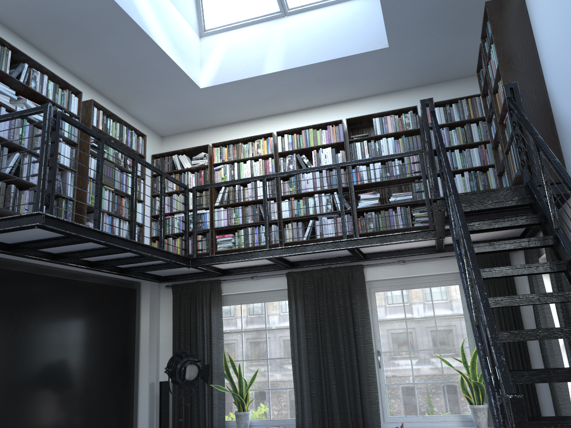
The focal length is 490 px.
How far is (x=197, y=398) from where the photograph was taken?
587cm

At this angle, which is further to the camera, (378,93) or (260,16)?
(378,93)

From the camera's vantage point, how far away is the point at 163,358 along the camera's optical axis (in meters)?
6.24

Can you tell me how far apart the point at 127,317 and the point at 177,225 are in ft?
4.14

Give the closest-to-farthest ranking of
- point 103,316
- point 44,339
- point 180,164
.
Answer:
1. point 44,339
2. point 103,316
3. point 180,164

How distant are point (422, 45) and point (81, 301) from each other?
4536mm

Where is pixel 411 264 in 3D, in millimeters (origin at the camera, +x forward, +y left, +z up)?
(5649, -1444, -810)

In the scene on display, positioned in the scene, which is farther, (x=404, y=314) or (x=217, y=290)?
(x=217, y=290)

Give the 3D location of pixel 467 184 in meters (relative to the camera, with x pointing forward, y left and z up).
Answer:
(5.44, -2.00, 0.11)

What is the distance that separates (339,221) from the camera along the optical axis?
5.78 m

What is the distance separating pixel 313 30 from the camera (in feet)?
18.5

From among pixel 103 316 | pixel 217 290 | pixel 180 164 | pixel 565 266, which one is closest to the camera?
pixel 565 266

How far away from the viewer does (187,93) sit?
5.99 metres

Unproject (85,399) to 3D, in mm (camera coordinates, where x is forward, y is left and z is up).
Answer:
(5054, 2045, -2105)

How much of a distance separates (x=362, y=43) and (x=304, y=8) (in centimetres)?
85

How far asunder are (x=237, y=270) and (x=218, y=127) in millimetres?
2039

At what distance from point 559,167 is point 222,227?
419cm

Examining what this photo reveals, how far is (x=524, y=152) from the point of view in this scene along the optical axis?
3.67 meters

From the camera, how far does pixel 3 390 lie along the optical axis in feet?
13.6

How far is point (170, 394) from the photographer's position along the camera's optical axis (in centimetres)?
609

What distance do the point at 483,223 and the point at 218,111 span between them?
13.5ft

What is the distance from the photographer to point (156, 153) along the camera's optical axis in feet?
22.7

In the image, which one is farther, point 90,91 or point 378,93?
point 378,93
